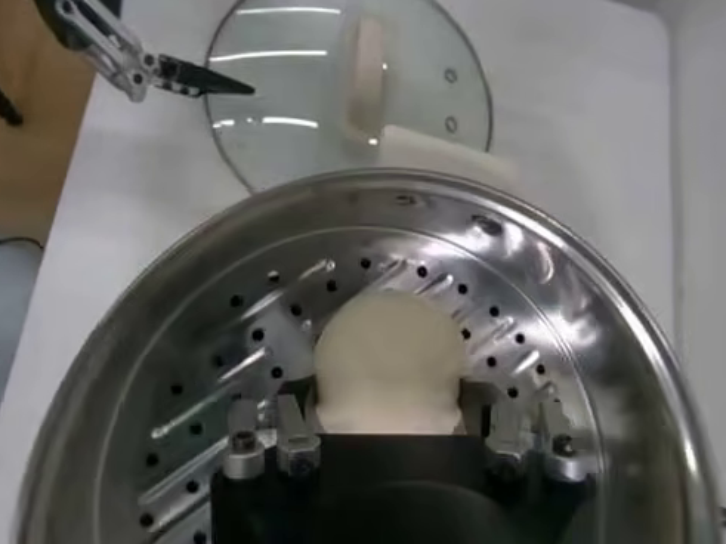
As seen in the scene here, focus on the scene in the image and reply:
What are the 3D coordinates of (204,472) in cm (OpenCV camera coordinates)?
(-8.2, 10.4, 25.0)

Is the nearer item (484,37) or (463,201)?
(463,201)

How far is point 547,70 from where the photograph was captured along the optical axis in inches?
20.53

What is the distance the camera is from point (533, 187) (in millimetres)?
488

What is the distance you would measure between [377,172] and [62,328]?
0.304 m

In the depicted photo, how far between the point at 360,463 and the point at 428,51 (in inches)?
17.67

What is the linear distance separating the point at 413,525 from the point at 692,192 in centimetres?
54.0

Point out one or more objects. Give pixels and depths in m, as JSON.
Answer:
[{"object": "perforated floor", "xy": [226, 355], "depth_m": 0.258}]

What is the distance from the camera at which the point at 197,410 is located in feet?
0.824

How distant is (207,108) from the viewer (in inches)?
17.16

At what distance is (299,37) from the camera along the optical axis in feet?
1.532

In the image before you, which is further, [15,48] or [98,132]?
[15,48]

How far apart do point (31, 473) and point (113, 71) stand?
30.0 cm

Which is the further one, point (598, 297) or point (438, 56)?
point (438, 56)

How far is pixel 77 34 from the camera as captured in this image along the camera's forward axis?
1.117 ft

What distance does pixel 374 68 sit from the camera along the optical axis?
396 mm

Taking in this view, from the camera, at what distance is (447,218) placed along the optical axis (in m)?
0.247

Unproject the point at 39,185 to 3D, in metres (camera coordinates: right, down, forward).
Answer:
(-0.724, -0.193, 1.076)
